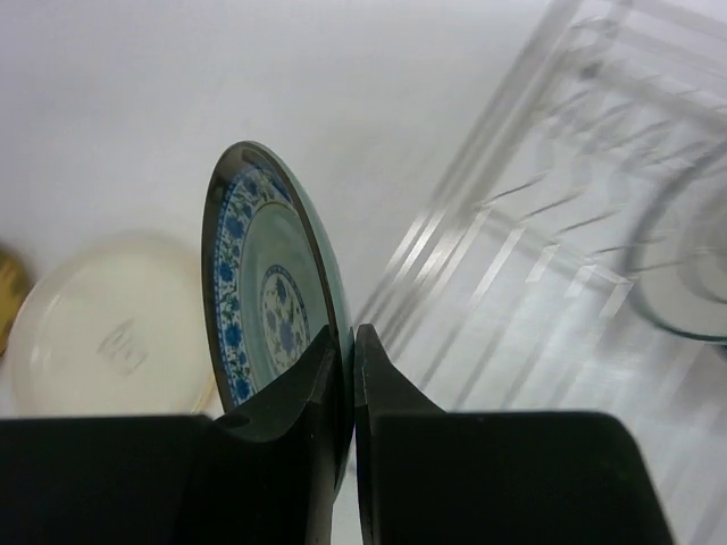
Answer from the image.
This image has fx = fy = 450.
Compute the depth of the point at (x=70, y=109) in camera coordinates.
Around 50.2cm.
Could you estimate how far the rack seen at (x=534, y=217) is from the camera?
Around 39.0cm.
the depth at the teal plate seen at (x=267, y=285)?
Around 20.3cm.
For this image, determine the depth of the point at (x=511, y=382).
Around 36.5cm.
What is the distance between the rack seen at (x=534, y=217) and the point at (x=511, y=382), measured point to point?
Around 14.3cm.
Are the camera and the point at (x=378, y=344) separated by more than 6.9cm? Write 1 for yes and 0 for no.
1
